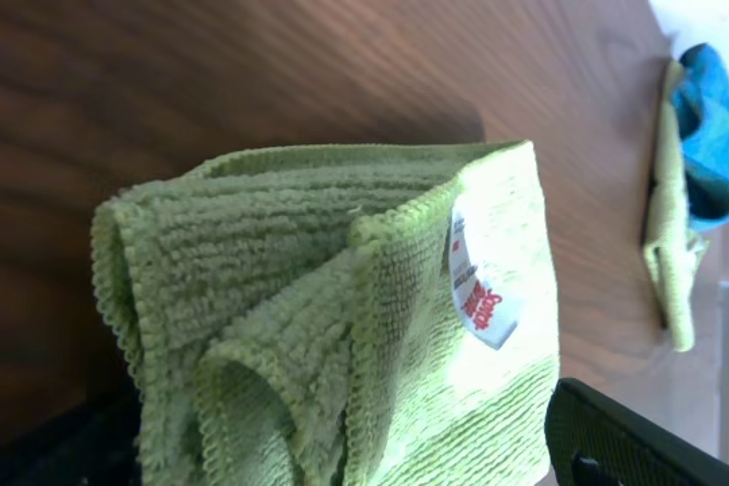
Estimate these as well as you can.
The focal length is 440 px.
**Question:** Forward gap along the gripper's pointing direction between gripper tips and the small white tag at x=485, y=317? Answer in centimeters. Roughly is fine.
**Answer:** 3 cm

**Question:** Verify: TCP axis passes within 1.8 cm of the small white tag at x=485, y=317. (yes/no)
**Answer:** No

